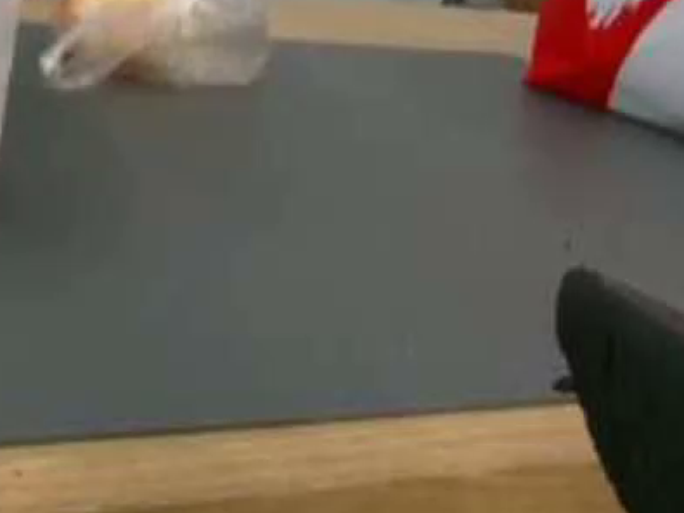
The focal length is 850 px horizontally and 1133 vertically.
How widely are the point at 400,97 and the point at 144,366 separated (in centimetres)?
30.2

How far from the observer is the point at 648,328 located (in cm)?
11.3

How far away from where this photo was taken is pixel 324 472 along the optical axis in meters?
0.169

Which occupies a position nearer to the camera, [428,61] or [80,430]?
[80,430]

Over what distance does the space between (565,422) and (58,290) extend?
0.402 feet

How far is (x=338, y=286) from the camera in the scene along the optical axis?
0.790 ft

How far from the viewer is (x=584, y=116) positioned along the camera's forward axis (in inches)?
19.75

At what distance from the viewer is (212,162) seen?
314mm

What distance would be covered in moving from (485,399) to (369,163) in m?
0.156

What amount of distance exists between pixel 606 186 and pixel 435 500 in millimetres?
227

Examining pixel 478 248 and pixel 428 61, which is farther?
pixel 428 61

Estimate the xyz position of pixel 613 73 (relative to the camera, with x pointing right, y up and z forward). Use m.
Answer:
(0.143, 0.074, 0.500)

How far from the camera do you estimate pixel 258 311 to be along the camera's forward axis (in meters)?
0.218

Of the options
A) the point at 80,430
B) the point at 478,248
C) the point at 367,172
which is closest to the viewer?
the point at 80,430

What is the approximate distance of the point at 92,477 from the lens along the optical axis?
0.150 metres

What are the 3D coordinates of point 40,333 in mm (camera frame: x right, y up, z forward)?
(-69, -13, 184)

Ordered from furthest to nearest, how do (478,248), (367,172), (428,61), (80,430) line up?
(428,61) > (367,172) > (478,248) > (80,430)

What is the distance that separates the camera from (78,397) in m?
0.167

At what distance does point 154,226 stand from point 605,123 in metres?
0.311

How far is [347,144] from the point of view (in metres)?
0.365

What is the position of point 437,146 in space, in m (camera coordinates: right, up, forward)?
(0.040, 0.036, 0.390)

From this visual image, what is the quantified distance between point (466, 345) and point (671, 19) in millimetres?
285
